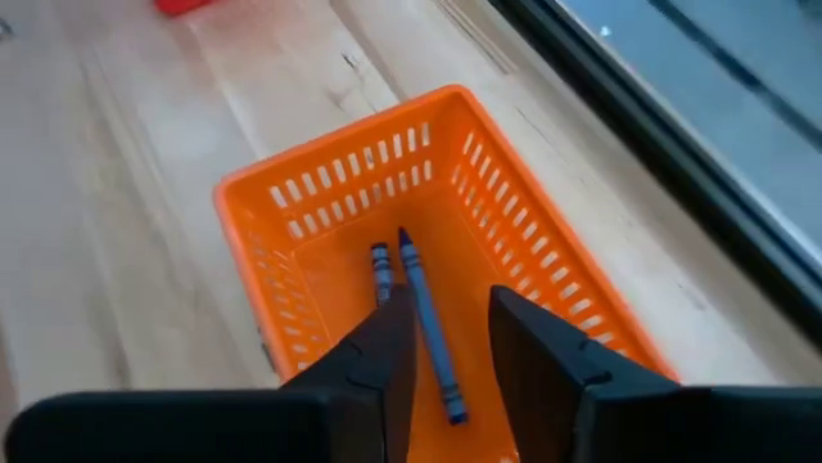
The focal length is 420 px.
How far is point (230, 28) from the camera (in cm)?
26.7
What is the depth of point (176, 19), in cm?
26.8
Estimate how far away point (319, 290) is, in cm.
19.7
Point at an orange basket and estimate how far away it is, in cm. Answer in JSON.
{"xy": [420, 169], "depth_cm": 20.2}
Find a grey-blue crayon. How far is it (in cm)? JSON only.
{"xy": [432, 329], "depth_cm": 18.8}
